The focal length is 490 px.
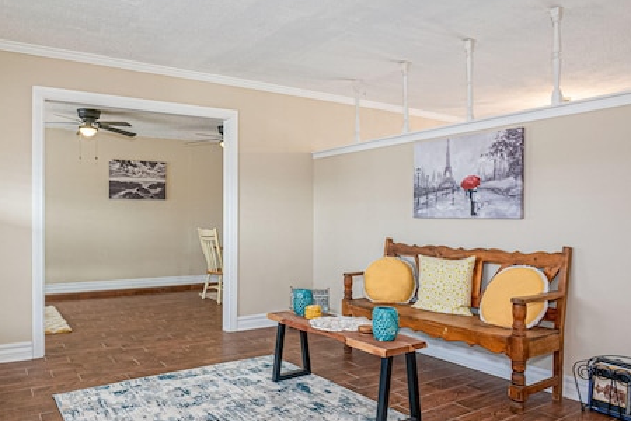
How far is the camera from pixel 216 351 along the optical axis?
4.22m

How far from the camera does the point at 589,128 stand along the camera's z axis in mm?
3382

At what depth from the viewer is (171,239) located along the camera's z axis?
7.94m

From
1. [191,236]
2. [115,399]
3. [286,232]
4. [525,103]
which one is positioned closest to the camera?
[115,399]

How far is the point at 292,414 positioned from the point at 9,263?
8.73 feet

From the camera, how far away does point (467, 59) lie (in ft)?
13.6

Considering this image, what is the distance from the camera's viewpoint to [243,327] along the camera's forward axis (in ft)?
16.6

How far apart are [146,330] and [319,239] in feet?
7.06

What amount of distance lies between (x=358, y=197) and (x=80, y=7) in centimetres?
308

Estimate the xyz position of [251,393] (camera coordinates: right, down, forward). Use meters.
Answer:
(-0.43, 1.22, 3.20)

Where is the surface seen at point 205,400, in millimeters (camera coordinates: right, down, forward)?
(-713, 1224, 3060)

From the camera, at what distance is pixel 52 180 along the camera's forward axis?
6919 mm

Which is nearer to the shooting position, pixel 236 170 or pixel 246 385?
pixel 246 385

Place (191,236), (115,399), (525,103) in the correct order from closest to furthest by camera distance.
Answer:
(115,399)
(525,103)
(191,236)

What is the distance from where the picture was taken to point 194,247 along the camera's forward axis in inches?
322

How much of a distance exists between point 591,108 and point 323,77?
2.53 m

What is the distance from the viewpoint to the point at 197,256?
822 centimetres

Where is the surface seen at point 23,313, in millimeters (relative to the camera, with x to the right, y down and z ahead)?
(-2442, 861, 3824)

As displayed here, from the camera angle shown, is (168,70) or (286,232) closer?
(168,70)

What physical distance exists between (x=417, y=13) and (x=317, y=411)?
273 centimetres

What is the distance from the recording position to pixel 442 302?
395cm

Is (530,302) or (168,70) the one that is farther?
(168,70)

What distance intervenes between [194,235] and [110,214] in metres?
1.45
